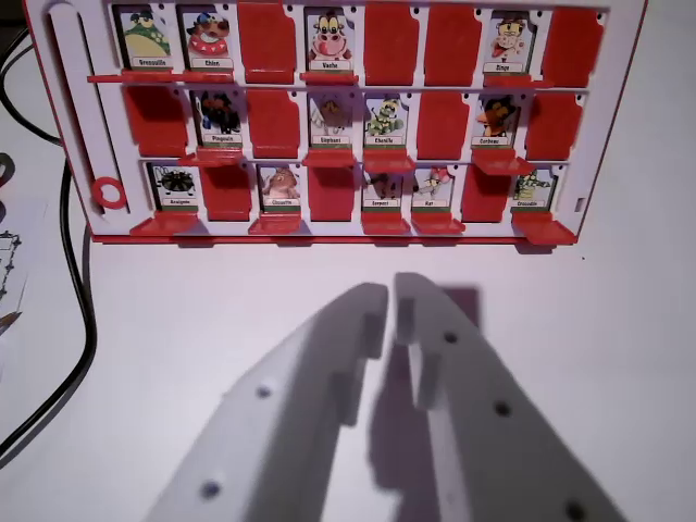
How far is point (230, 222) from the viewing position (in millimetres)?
238

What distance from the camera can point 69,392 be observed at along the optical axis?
0.213 metres

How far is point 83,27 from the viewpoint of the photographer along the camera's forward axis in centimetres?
18.8

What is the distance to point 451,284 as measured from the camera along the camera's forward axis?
0.801ft

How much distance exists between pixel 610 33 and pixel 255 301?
0.248m

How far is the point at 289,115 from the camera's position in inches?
8.26

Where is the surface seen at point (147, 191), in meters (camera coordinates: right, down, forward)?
(-0.123, -0.034, 0.229)

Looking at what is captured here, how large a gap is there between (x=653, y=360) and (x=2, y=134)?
18.43 inches

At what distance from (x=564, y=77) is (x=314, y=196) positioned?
6.05 inches

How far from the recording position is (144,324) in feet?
0.755

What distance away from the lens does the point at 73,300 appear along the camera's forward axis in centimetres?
23.5

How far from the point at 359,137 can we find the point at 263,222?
79 mm

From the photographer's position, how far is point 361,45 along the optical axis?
19.8 centimetres

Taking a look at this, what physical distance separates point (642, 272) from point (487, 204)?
11.5 centimetres

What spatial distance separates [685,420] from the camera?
211 millimetres

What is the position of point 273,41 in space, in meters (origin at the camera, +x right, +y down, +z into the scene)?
(-0.039, -0.106, 0.195)

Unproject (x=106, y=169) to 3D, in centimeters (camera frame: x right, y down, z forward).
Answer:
(-14.3, -4.6, 22.2)

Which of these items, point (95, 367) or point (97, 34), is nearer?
point (97, 34)

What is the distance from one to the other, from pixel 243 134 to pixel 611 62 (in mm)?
205

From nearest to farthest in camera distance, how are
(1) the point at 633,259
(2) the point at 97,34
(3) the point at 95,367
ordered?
(2) the point at 97,34 < (3) the point at 95,367 < (1) the point at 633,259

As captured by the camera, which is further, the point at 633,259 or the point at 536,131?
the point at 633,259

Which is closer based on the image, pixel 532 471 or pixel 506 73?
pixel 532 471

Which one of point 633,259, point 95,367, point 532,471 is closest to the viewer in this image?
point 532,471
